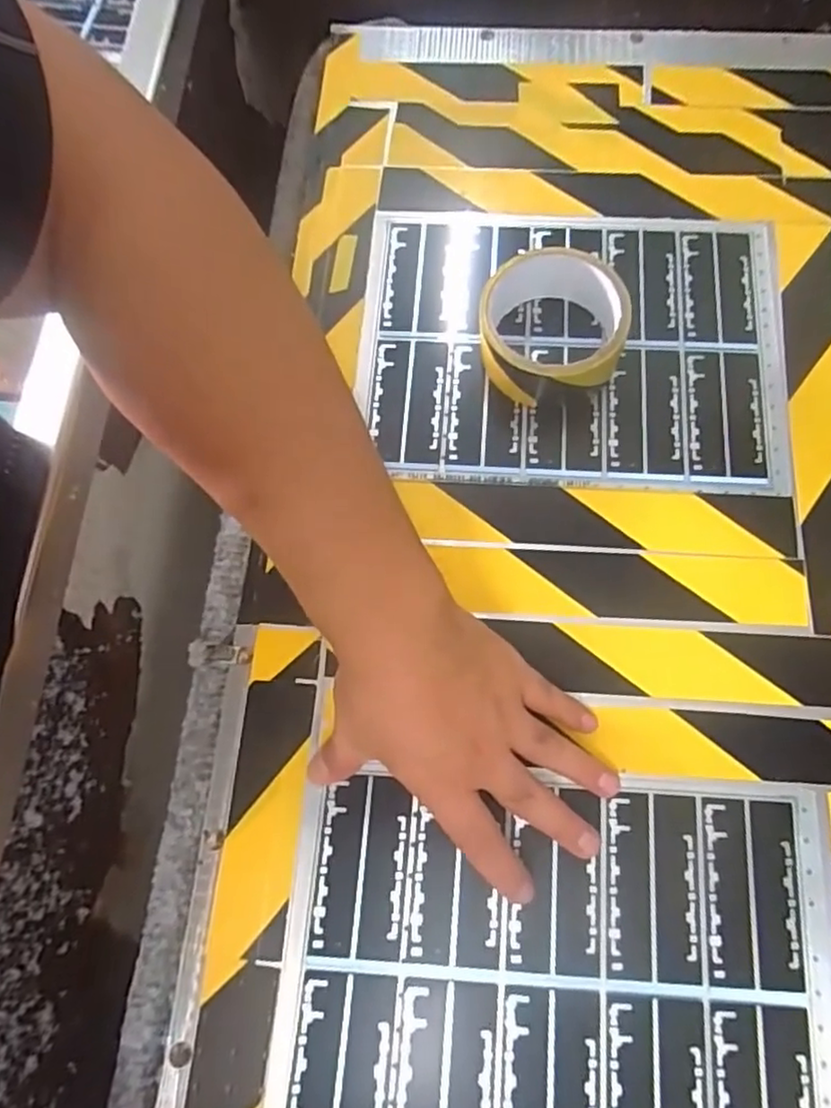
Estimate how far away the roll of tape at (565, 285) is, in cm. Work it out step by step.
Opposite edges: (534, 249), (534, 407)
Physical size ~ 9.9 cm
Size in pixels = 407 - 249 = 158 px
Focal length ~ 660 px
Distance = focal length * physical size / size in pixels = 660 * 9.9 / 158 = 41.4 cm
